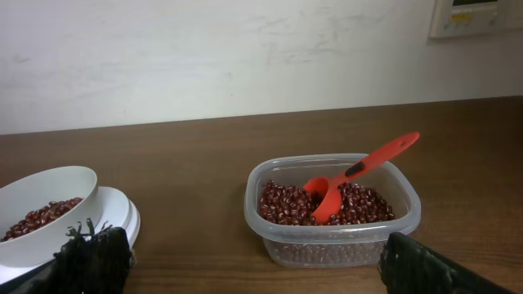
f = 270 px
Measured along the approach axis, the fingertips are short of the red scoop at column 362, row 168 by 14.8 cm.
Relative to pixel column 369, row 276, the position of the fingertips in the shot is higher.
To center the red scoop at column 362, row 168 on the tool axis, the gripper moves 9.6 cm to the right and 5.2 cm down.
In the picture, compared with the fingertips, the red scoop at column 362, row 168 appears higher.
